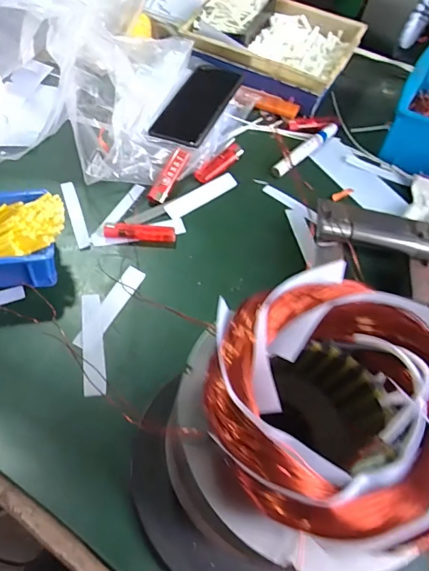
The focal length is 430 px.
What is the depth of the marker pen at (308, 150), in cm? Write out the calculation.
Edges: (272, 174), (338, 125)
Physical size across the line of sight ~ 11.3 cm
Size in the image = sqrt((338 - 272)**2 + (174 - 125)**2) = 82 px
Distance from the camera = focal length * physical size / size in the image = 430 * 11.3 / 82 = 59.3 cm
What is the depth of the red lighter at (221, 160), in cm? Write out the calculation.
Edges: (197, 181), (240, 147)
Physical size across the line of sight ~ 7.4 cm
Size in the image = sqrt((240 - 197)**2 + (181 - 147)**2) = 55 px
Distance from the camera = focal length * physical size / size in the image = 430 * 7.4 / 55 = 57.9 cm
